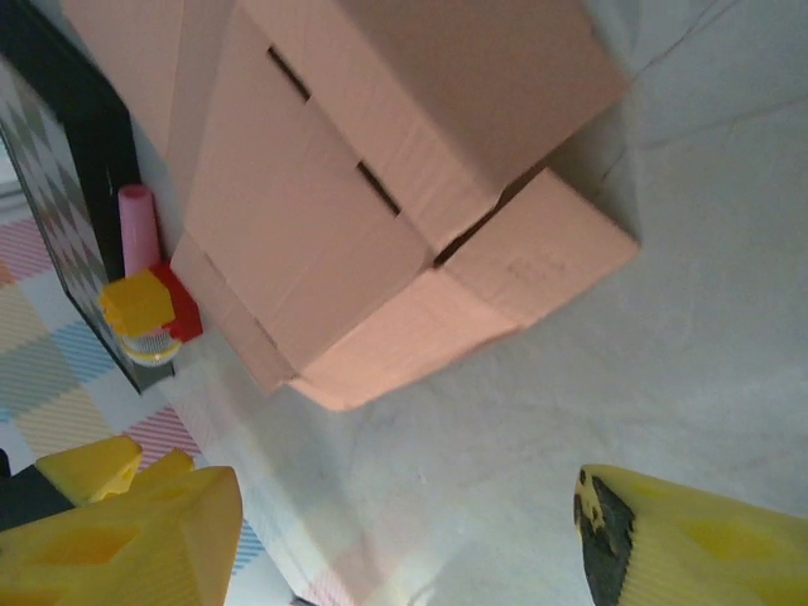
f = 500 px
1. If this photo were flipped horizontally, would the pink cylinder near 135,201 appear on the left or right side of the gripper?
right
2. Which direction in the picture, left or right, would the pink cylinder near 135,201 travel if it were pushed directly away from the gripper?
left
